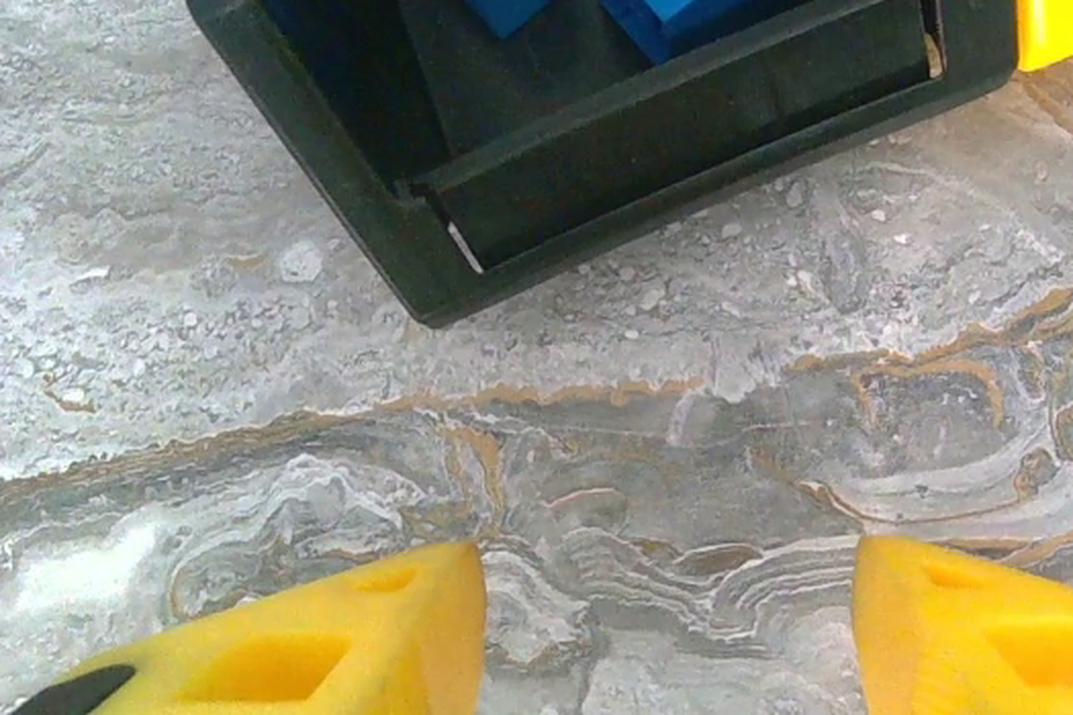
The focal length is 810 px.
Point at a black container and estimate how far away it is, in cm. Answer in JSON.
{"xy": [481, 160], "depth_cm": 13.7}
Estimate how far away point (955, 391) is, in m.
0.163
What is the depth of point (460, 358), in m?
0.177
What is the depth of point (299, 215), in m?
0.189
